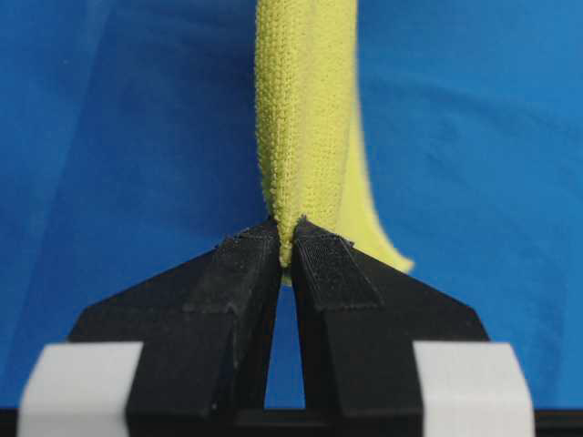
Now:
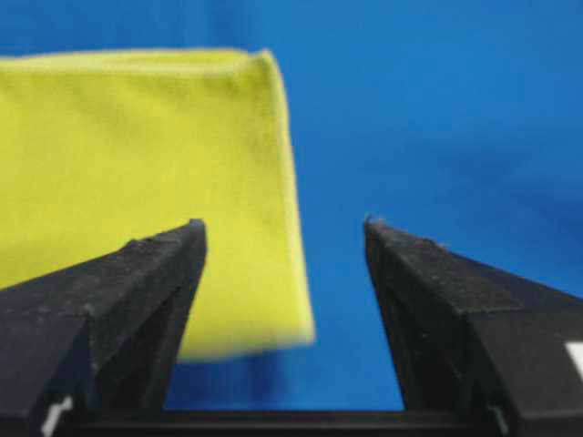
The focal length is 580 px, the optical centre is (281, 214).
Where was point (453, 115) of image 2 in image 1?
out of view
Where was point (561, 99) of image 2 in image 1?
out of view
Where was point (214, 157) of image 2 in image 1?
out of view
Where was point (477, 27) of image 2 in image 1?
out of view
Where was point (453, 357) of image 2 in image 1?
on the gripper
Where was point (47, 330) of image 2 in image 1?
on the gripper
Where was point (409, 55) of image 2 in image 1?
out of view
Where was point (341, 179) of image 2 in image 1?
out of view
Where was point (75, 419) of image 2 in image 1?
on the gripper
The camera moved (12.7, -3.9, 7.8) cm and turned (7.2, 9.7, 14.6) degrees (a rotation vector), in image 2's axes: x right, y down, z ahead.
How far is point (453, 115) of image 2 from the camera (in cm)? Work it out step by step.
Same point in image 1: out of view, so can't triangulate
Depth ~ 23.9 cm
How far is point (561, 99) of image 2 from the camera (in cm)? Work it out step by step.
Same point in image 1: out of view, so can't triangulate
Depth ~ 24.6 cm
